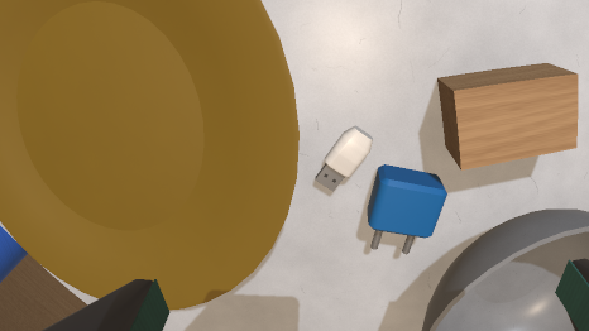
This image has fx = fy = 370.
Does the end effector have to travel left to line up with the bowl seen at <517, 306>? no
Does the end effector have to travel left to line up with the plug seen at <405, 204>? no
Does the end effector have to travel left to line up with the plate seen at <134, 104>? yes
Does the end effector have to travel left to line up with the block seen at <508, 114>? no
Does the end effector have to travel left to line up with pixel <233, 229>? yes
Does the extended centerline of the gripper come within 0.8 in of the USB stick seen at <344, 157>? yes
